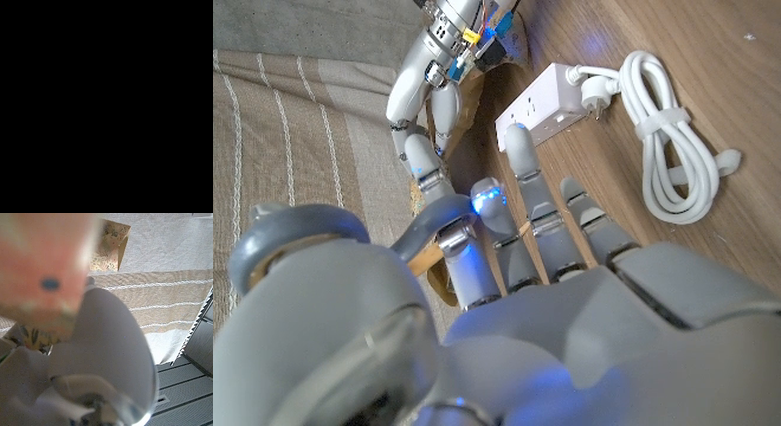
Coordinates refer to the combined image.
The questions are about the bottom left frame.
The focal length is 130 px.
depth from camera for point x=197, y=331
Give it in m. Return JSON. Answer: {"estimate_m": 2.10}
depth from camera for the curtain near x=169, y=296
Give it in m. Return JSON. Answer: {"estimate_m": 0.76}
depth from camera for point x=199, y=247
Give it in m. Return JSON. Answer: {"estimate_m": 0.70}
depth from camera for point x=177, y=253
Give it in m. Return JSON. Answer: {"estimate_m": 0.67}
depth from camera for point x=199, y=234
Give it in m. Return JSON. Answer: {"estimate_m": 0.67}
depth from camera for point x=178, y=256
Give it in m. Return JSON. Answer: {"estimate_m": 0.68}
